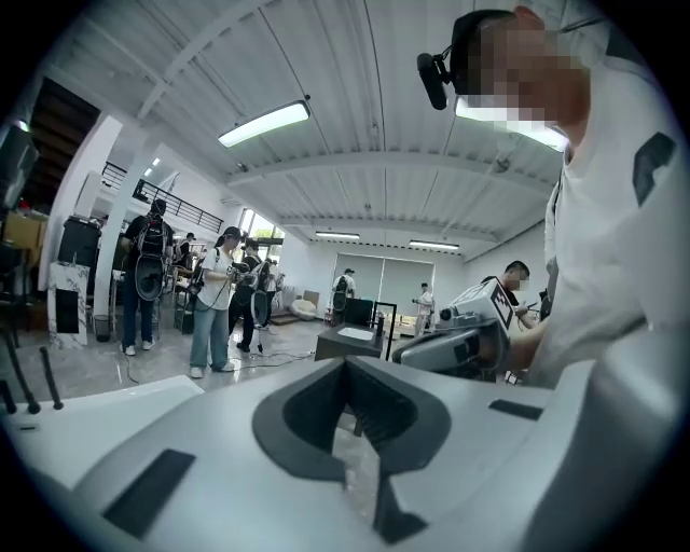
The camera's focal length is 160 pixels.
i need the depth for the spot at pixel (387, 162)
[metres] about 1.671 metres
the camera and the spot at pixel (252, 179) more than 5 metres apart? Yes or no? no
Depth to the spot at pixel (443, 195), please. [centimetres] about 228.2 centimetres
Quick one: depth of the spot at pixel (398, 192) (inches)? about 98.5 inches
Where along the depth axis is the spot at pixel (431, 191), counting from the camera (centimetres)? about 225.9 centimetres
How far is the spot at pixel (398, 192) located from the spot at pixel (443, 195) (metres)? about 0.762 metres
